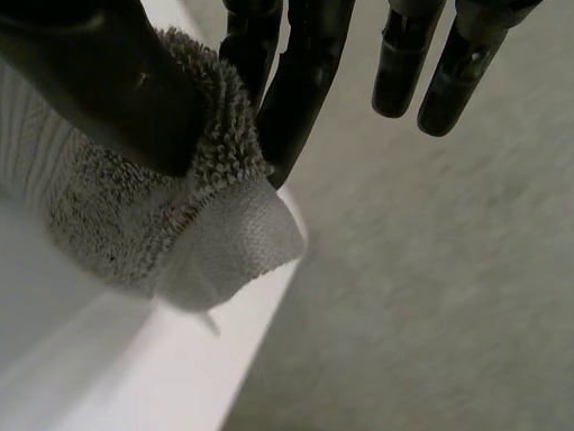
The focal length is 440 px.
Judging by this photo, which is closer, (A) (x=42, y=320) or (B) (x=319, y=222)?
(A) (x=42, y=320)

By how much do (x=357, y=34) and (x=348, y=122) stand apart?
11.0 centimetres

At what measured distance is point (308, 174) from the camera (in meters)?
0.64

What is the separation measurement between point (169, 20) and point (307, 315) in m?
0.48

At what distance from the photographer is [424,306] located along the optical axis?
0.67m

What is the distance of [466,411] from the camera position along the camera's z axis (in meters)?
0.71

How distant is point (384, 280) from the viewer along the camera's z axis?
66.6 cm

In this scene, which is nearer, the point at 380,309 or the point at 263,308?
the point at 263,308

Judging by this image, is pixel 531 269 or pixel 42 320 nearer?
pixel 42 320

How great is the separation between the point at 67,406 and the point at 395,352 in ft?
1.81

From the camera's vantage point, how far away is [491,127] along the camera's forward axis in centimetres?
56.1

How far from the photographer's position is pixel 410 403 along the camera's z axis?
0.73 metres

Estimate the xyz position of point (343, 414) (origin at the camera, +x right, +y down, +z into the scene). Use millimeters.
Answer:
(99, 353, 775)

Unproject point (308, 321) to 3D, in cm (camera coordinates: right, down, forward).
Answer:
(3.4, 17.4, 72.4)

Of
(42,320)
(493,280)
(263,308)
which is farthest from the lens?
(493,280)

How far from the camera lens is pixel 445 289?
648mm

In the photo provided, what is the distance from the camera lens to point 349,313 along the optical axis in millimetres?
700

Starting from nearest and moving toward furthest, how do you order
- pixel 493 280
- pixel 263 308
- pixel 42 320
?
pixel 42 320
pixel 263 308
pixel 493 280

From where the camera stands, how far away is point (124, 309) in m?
0.31

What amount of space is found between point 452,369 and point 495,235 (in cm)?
23.0

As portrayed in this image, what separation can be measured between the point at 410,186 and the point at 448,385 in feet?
1.08

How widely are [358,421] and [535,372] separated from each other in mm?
295

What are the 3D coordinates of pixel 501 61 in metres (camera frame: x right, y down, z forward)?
(0.248, -0.179, 0.531)
